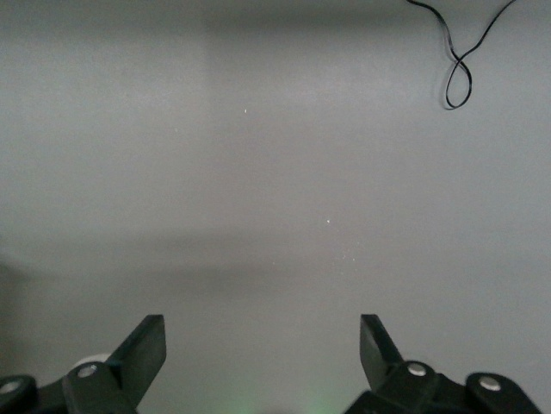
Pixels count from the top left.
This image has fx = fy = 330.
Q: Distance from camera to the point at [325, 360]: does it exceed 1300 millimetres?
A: Nope
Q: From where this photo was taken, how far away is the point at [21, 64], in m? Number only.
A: 0.551
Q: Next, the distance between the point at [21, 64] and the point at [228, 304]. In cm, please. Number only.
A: 54.5
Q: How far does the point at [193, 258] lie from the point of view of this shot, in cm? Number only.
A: 61.4
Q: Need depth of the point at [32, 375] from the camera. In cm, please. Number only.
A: 68.1
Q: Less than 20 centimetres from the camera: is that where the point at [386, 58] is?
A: Nope
